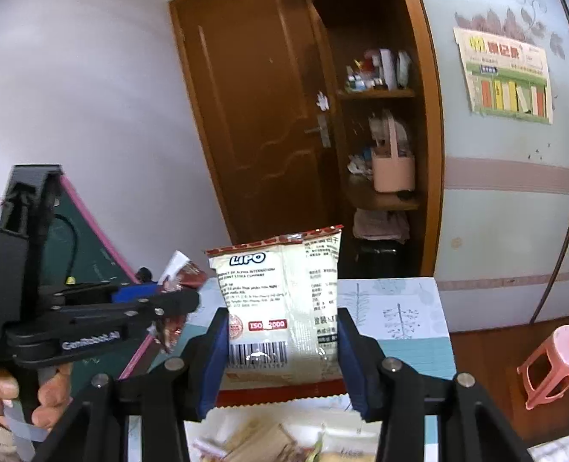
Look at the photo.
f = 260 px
Where along the depth axis is the spot at pixel <274, 383>, counting from the camera? -> Its depth is about 0.11 meters.
Of the two, the puffy cream-coloured biscuit bag and the spot at pixel <202, 117>, which is closest to the camera? Don't guess: give None if it isn't shown. -> The closer one is the puffy cream-coloured biscuit bag.
Give the depth of the spot at pixel <359, 124> relative to the camera. -> It's 1.33 meters away.
